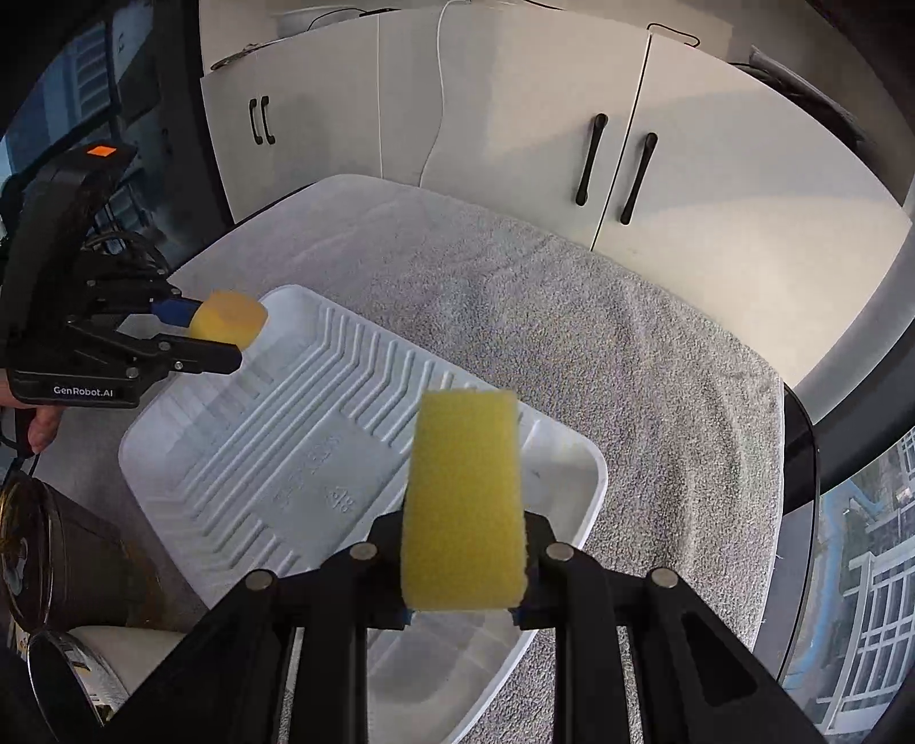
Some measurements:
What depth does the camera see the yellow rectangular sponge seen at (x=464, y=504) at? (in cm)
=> Looks like 7 centimeters.
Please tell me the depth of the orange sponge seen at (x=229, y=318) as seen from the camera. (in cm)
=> Looks like 16 centimeters.
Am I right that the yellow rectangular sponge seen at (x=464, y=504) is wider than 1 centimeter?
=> Yep
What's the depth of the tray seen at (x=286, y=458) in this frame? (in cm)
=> I'd estimate 20 centimeters.
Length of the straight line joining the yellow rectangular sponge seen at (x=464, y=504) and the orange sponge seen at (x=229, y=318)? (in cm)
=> Around 16 centimeters, point to point.
